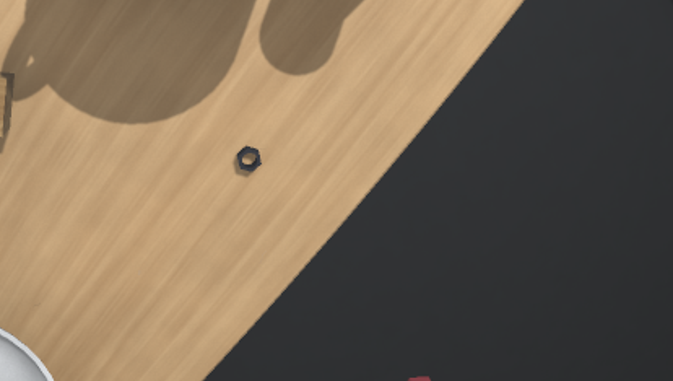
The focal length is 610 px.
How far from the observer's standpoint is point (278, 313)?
1328 mm

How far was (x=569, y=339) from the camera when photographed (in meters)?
1.607

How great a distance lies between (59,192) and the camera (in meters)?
0.249

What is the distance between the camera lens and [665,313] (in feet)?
5.557

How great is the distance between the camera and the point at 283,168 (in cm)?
27.3

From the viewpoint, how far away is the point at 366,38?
262 millimetres

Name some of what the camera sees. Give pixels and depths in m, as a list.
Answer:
- nut (252, 165): 0.266 m

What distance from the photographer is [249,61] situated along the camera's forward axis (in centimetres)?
25.2

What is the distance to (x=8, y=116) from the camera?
0.227 metres
